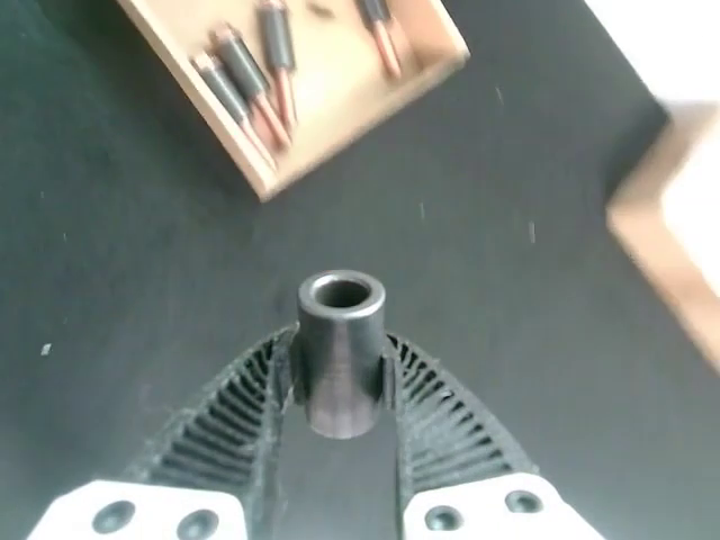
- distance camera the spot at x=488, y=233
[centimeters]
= 36.4
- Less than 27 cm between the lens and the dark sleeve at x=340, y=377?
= Yes.
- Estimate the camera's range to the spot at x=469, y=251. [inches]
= 14.1
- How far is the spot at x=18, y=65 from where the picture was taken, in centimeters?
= 27.3
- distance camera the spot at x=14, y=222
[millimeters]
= 271
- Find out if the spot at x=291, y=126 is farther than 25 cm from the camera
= Yes.
